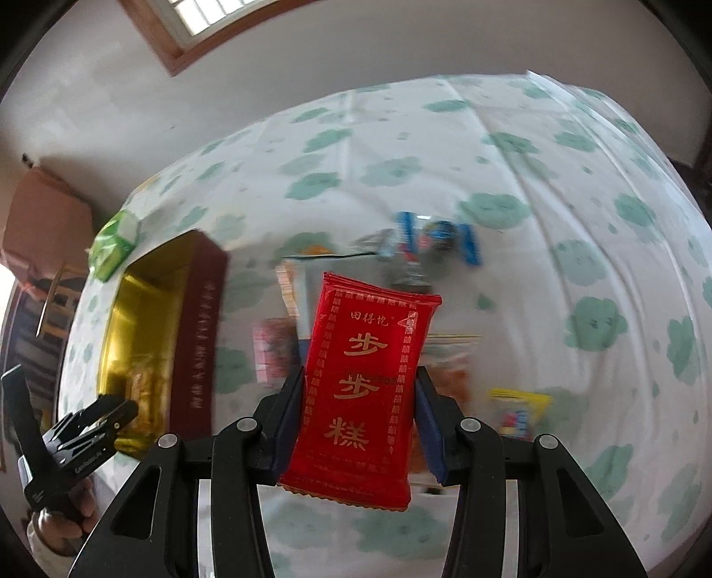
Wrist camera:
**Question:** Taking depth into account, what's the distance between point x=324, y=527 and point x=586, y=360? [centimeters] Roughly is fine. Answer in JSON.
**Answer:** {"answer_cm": 22}

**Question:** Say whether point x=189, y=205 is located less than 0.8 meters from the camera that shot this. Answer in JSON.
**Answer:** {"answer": true}

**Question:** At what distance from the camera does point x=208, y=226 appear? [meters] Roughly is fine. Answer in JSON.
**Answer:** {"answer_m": 0.32}

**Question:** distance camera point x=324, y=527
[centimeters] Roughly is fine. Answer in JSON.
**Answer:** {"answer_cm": 15}

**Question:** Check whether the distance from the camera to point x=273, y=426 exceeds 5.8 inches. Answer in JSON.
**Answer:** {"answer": false}

